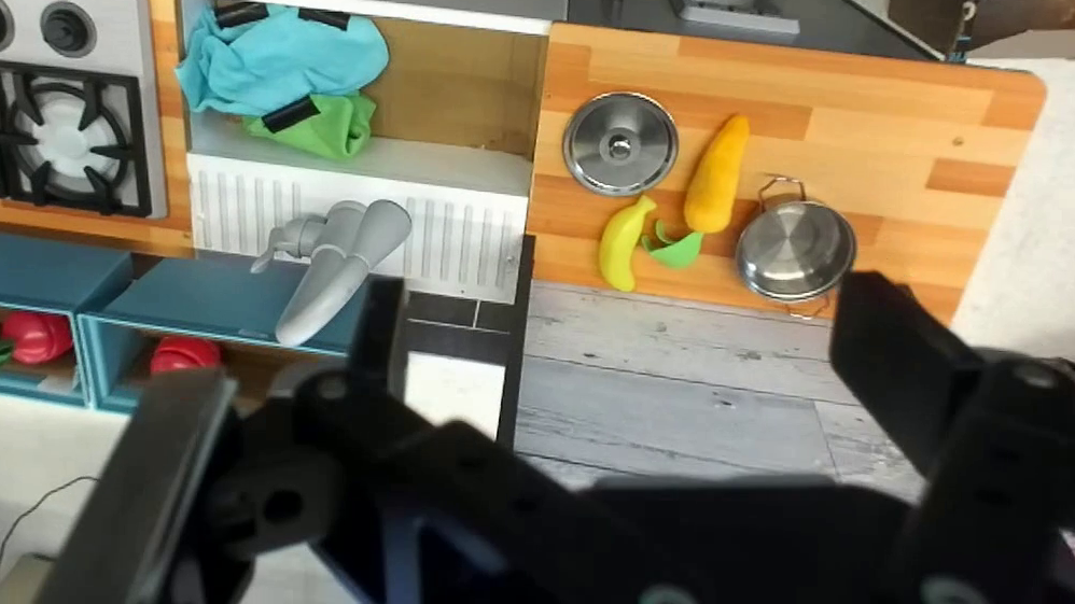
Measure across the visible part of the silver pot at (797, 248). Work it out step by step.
True span ≈ 9.2 cm
Edge pixels: (771, 299), (820, 202)
Span in pixels = √((820 - 771)² + (299 - 202)²) = 109 px
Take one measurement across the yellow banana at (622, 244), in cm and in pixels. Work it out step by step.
True span ≈ 8.1 cm
Edge pixels: (611, 287), (633, 203)
Span in pixels = √((633 - 611)² + (287 - 203)²) = 87 px
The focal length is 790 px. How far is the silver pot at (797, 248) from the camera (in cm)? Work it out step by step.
Distance = focal length × true span / span in pixels = 790 × 9.2 / 109 = 66.7 cm
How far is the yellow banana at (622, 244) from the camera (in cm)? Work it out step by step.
Distance = focal length × true span / span in pixels = 790 × 8.1 / 87 = 73.6 cm
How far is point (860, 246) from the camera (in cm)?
70.0
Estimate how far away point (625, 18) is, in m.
0.698
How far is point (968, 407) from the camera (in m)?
0.102
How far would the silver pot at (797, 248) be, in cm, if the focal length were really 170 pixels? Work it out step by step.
Distance = focal length × true span / span in pixels = 170 × 9.2 / 109 = 14.3 cm
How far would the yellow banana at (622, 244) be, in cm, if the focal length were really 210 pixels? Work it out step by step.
Distance = focal length × true span / span in pixels = 210 × 8.1 / 87 = 19.6 cm
